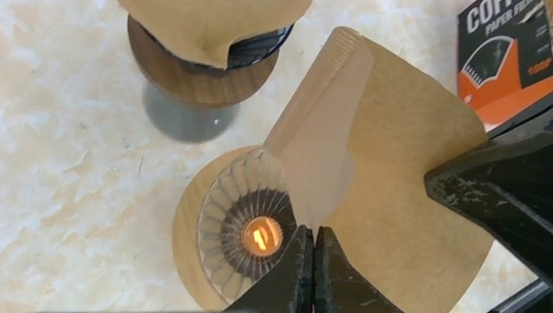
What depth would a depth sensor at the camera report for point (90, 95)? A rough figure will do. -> 42 centimeters
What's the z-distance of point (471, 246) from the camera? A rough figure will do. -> 17 centimeters
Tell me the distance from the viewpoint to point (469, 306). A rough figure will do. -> 46 centimeters
